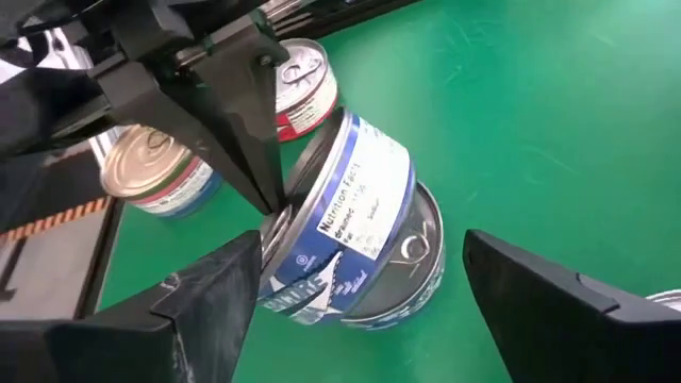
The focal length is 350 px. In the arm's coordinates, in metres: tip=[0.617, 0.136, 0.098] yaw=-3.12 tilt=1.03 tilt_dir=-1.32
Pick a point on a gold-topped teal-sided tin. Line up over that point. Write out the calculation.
Gold-topped teal-sided tin: pixel (154, 171)
Going straight down, the gripper lands at: (405, 295)
Gap right in the image ≈ -0.162 m
Gap up in the image ≈ 0.102 m
Image right, in the arm's axes = (cos(yaw), sin(yaw)) = (cos(-3.12), sin(-3.12)) = (-1.000, -0.022)
Image up, in the arm's axes = (-sin(yaw), cos(yaw)) = (0.022, -1.000)
Move = gap right × image right + gap up × image up = -0.162 × (-1.000, -0.022) + 0.102 × (0.022, -1.000) = (0.164, -0.098) m
Target = tip + move = (0.617, 0.136) + (0.164, -0.098) = (0.781, 0.038) m
Distance to move = √(0.164² + (-0.098)²) = 0.191 m
Lined up already (within 0.02 m)? 0.191 ≥ 0.02, so no
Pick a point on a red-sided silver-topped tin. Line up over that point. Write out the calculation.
Red-sided silver-topped tin: pixel (303, 85)
Going straight down, the gripper lands at: (405, 295)
Gap right in the image ≈ -0.057 m
Gap up in the image ≈ 0.161 m
Image right, in the arm's axes = (cos(yaw), sin(yaw)) = (cos(-3.12), sin(-3.12)) = (-1.000, -0.022)
Image up, in the arm's axes = (-sin(yaw), cos(yaw)) = (0.022, -1.000)
Move = gap right × image right + gap up × image up = -0.057 × (-1.000, -0.022) + 0.161 × (0.022, -1.000) = (0.061, -0.160) m
Target = tip + move = (0.617, 0.136) + (0.061, -0.160) = (0.678, -0.024) m
Distance to move = √(0.061² + (-0.160)²) = 0.171 m
Lined up already (within 0.02 m)? 0.171 ≥ 0.02, so no
